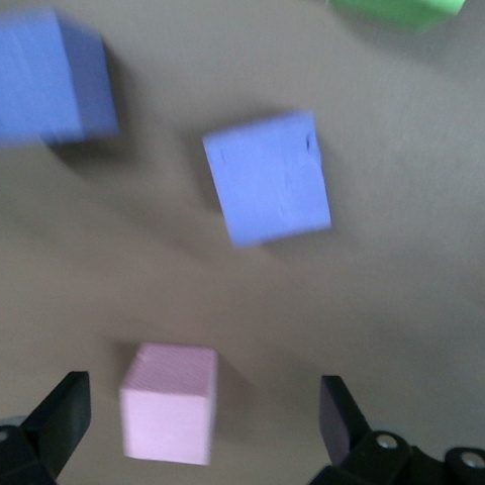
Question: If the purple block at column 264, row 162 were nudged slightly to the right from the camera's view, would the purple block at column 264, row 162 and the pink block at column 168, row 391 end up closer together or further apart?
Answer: Further apart.

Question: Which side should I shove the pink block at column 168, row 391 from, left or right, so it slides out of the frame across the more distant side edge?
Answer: Left.

